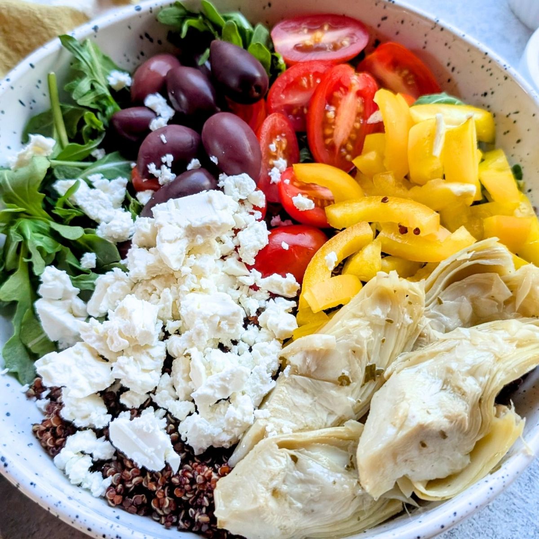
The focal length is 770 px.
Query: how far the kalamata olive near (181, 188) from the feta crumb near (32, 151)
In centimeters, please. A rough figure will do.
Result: roughly 4 cm
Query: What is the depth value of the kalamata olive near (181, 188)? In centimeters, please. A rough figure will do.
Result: roughly 19 cm
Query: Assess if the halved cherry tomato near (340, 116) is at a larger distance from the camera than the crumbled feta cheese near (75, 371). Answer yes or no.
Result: yes
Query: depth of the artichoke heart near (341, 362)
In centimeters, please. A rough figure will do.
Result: roughly 17 cm
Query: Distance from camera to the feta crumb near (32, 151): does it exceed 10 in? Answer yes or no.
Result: no
